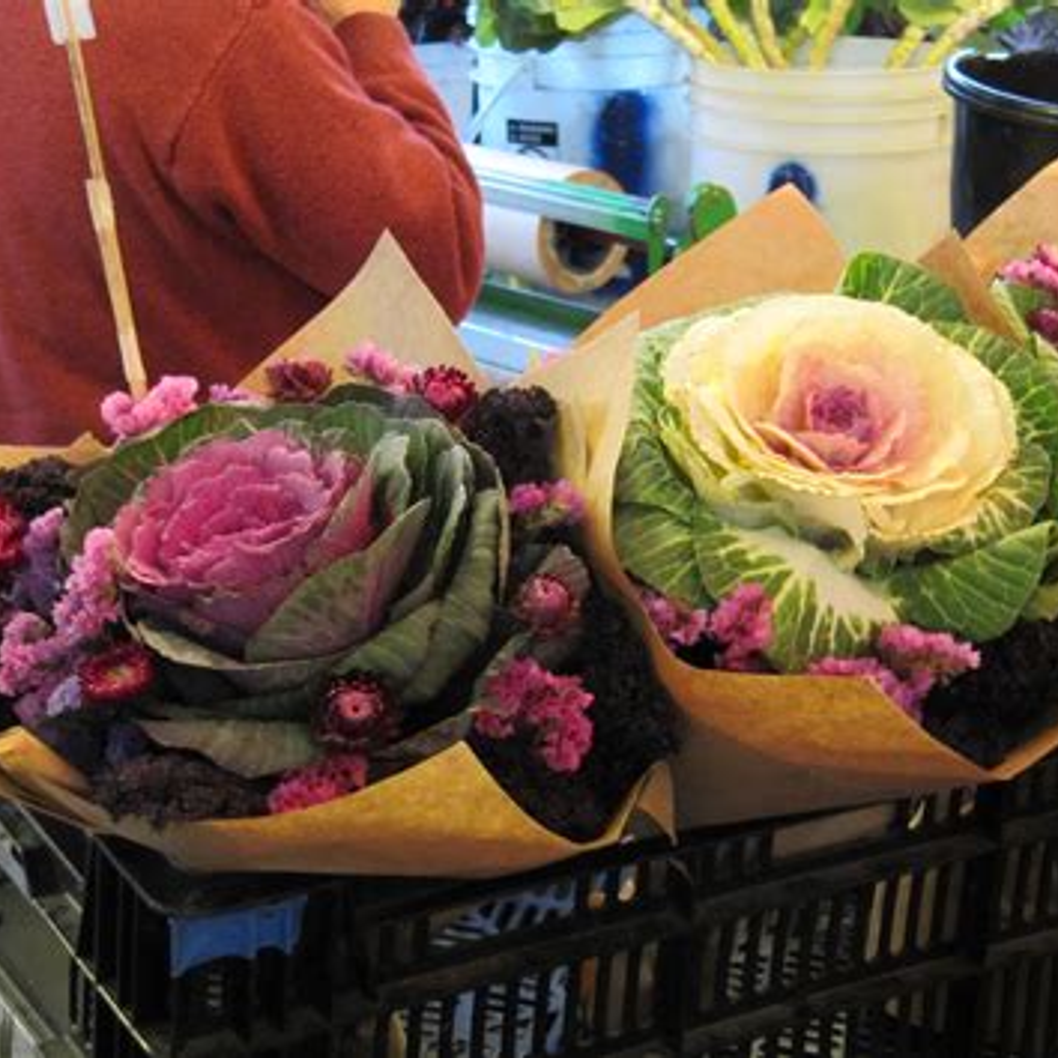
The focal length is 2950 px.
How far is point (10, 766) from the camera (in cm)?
145.0
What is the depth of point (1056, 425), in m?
1.652
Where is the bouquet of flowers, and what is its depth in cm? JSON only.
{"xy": [871, 530], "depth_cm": 158.0}
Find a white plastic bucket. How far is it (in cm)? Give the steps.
Position in the image: (835, 141)
Edge pixels: (691, 103), (948, 174)
Size in the image = sqrt((948 - 691)**2 + (174 - 103)**2) = 267 px
Physical size ~ 26.4 cm
Depth = focal length * physical size / size in the image = 2950 * 26.4 / 267 = 291.7 cm
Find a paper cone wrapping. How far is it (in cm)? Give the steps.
Position in the image: (847, 712)
Edge pixels: (596, 330), (1050, 748)
Size in the image = sqrt((1050 - 596)**2 + (748 - 330)**2) = 617 px
Physical size ~ 32.5 cm
Depth = focal length * physical size / size in the image = 2950 * 32.5 / 617 = 155.4 cm
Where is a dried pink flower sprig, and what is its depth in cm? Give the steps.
Position in the image: (907, 664)
Edge pixels: (808, 670), (981, 659)
Size in the image = sqrt((981 - 808)**2 + (670 - 659)**2) = 173 px
Physical size ~ 9.2 cm
Depth = focal length * physical size / size in the image = 2950 * 9.2 / 173 = 156.9 cm
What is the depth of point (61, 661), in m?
1.484
